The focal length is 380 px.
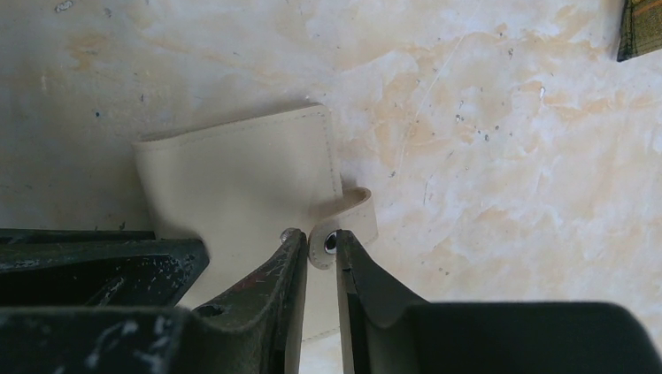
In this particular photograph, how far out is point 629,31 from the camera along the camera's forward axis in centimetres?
19.5

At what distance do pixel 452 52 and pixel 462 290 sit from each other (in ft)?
0.426

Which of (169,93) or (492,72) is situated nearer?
(169,93)

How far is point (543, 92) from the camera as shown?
0.654ft

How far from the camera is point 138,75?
0.141m

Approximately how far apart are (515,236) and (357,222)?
0.370 ft

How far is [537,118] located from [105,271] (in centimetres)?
20.8

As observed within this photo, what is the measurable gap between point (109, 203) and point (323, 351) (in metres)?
0.124

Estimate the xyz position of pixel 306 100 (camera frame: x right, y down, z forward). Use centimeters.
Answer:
(-1.0, -3.7, 16.2)

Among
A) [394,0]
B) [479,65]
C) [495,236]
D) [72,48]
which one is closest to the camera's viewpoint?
[72,48]

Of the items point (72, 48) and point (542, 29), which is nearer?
point (72, 48)

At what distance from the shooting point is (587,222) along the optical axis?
0.236 metres

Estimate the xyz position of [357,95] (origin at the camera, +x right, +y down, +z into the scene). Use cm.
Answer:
(1.2, -4.1, 16.8)

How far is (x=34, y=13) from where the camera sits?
127 mm

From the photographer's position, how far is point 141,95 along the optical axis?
143 millimetres

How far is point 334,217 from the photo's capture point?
6.07 inches

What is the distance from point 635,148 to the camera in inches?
9.12

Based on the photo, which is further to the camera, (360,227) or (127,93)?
(360,227)

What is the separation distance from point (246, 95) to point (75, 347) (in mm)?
133

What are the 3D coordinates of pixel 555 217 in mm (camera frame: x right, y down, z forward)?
(134, 18, 226)

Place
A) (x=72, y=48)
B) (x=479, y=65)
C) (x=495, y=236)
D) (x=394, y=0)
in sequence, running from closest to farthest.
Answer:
(x=72, y=48) < (x=394, y=0) < (x=479, y=65) < (x=495, y=236)

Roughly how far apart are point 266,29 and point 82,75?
0.069m

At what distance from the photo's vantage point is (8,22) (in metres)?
0.125
